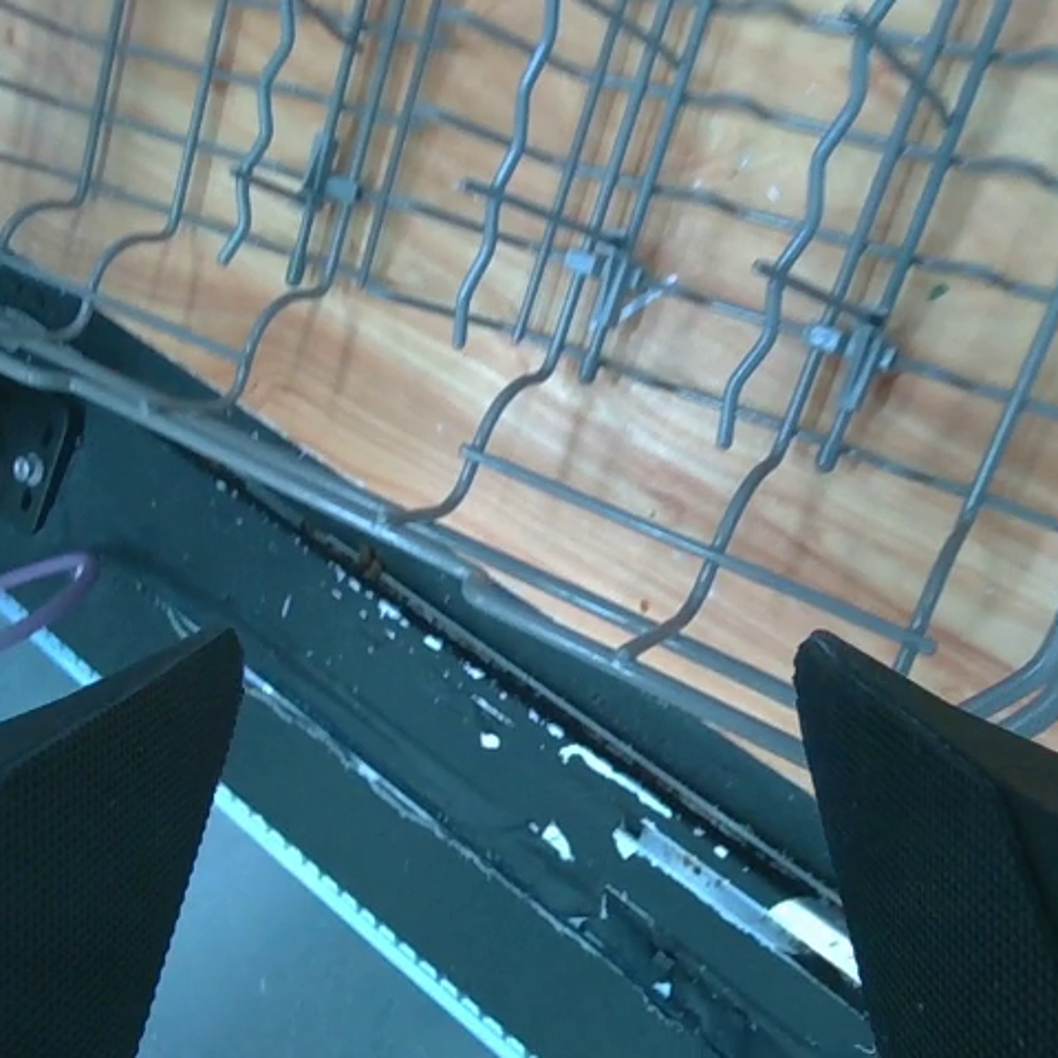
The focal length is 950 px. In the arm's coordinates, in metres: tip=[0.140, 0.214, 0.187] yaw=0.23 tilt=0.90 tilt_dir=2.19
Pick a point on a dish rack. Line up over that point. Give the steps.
Dish rack: pixel (838, 307)
Going straight down, the gripper lands at: (772, 557)
Error right in the image ~ 0.021 m
Error up in the image ~ 0.077 m
Image right, in the arm's axes = (cos(yaw), sin(yaw)) = (cos(0.23), sin(0.23)) = (0.974, 0.228)
Image up, in the arm's axes = (-sin(yaw), cos(yaw)) = (-0.228, 0.974)
Move = error right * image right + error up * image up = 0.021 * (0.974, 0.228) + 0.077 * (-0.228, 0.974) = (0.003, 0.080) m
New position = tip + move = (0.140, 0.214) + (0.003, 0.080) = (0.143, 0.294) m
Length of the move = sqrt(0.003**2 + 0.080**2) = 0.080 m
Lined up before moving (within 0.02 m)? 0.080 >= 0.02, so no
